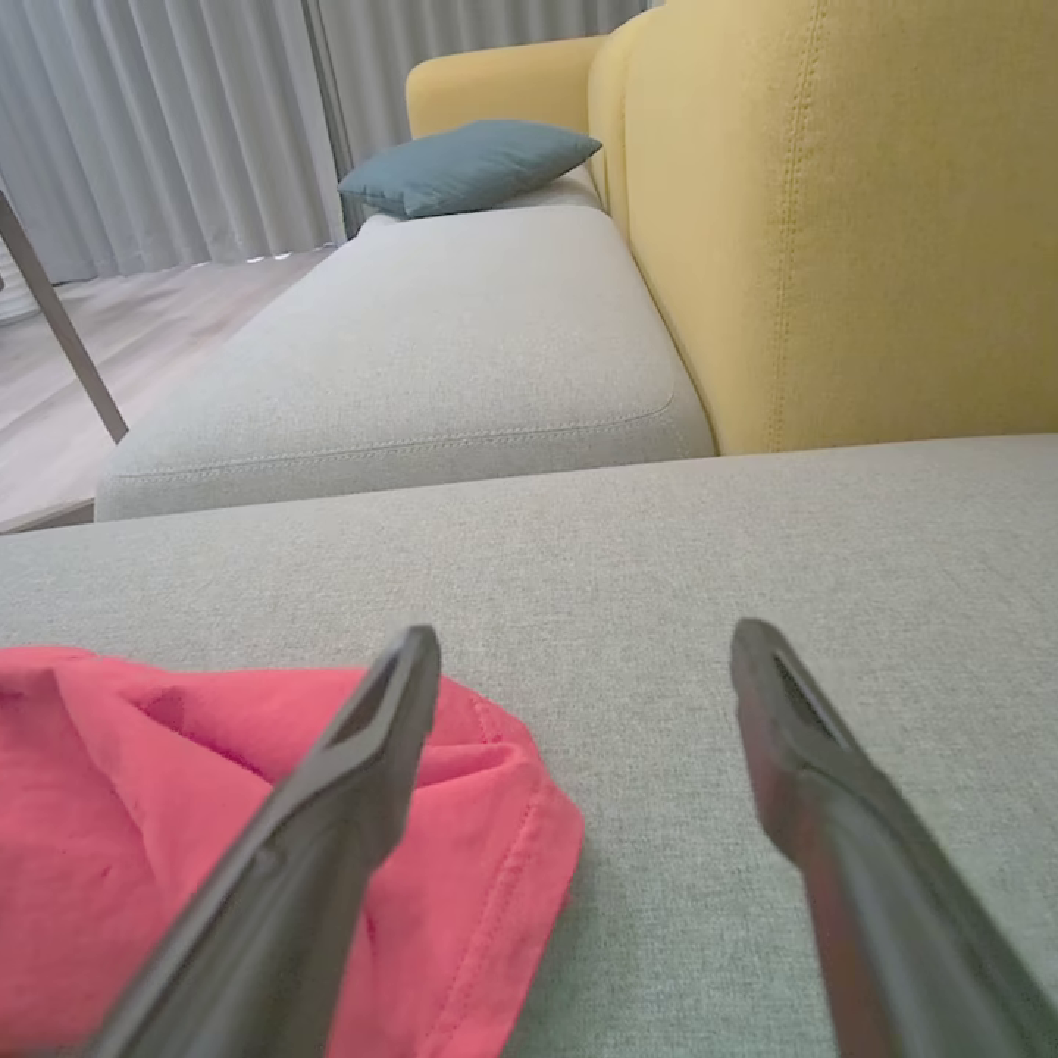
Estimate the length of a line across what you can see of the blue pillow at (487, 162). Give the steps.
Actual span: about 53.5 cm
Edge pixels: (358, 200), (585, 135)
Apparent span = sqrt((585 - 358)^2 + (200 - 135)^2) = 236 px
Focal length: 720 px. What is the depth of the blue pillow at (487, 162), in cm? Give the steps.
Distance = focal length * actual span / apparent span = 720 * 53.5 / 236 = 163.2 cm
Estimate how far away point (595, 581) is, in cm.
32.7
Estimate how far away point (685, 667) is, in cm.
27.5
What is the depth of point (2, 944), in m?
0.181
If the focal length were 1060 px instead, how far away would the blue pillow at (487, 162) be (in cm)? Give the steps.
Distance = focal length * actual span / apparent span = 1060 * 53.5 / 236 = 240.3 cm
